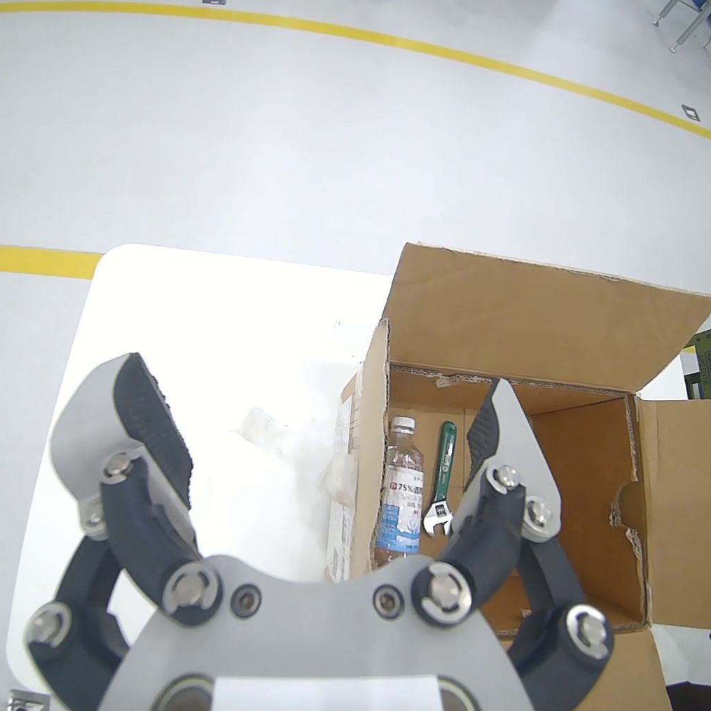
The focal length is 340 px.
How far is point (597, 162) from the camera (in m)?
1.55
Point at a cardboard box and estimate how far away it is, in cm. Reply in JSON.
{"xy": [670, 532], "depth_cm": 30.6}
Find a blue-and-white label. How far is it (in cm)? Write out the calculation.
Position in the image: (403, 494)
Endpoints: (396, 550), (407, 468)
Apparent span = √((407 - 396)² + (550 - 468)²) = 83 px
Physical span ≈ 9.2 cm
Distance from the camera = focal length · physical span / apparent span = 340 · 9.2 / 83 = 37.7 cm
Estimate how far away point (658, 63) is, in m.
1.92
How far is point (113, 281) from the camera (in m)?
0.48
